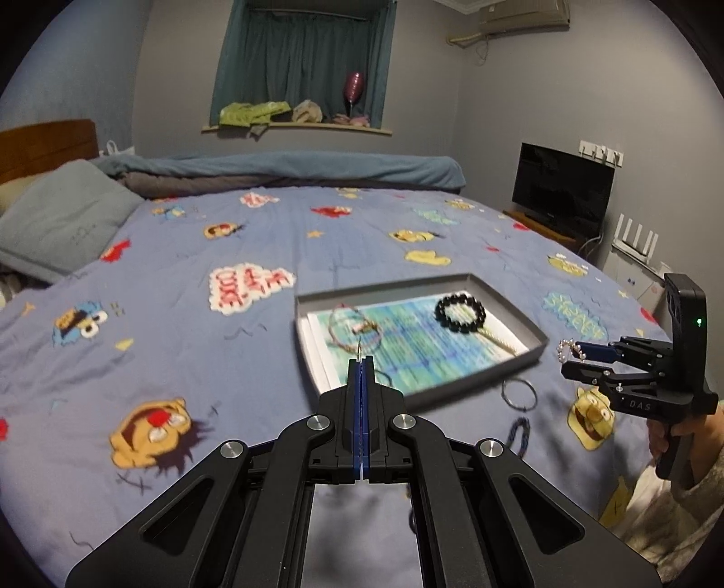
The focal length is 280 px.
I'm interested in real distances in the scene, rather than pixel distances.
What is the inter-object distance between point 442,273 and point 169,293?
0.49 metres

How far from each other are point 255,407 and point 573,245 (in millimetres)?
1672

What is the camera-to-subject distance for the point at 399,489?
0.19 meters

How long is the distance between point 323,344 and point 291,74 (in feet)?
9.43

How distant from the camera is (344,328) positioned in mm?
362

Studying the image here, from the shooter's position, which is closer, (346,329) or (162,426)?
(162,426)

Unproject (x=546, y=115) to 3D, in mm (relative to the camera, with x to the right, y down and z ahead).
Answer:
(1308, -1301, 1324)

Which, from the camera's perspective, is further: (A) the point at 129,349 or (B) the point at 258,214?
(B) the point at 258,214

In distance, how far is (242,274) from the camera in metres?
0.45

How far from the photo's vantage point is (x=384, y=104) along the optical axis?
2019 mm

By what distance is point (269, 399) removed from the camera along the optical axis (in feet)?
0.84

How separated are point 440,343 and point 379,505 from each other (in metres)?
0.22

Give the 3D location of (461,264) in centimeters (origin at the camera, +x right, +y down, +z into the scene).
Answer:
(21.3, -7.4, 56.5)

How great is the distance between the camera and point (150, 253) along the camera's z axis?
1.598 ft

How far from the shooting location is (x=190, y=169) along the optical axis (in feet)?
3.00

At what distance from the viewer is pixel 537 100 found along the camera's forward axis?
4.416ft

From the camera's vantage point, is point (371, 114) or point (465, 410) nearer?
point (465, 410)
